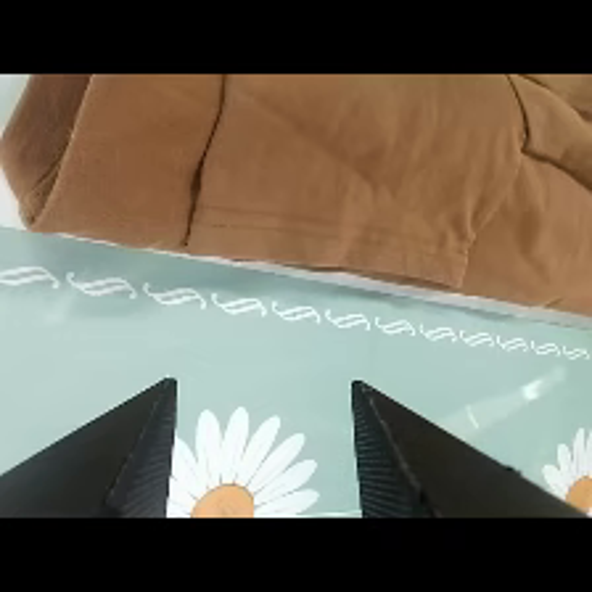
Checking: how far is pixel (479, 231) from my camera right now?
37 cm.
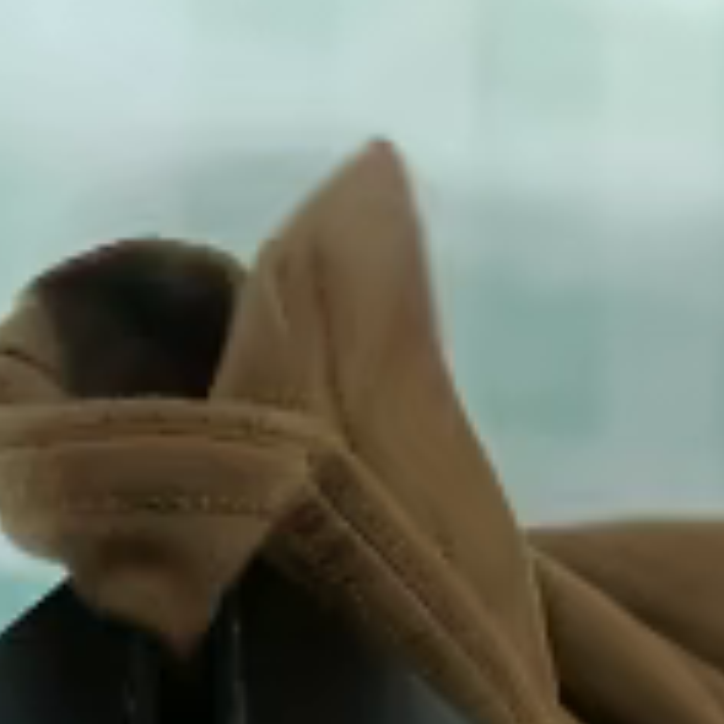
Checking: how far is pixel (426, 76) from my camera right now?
37 cm.
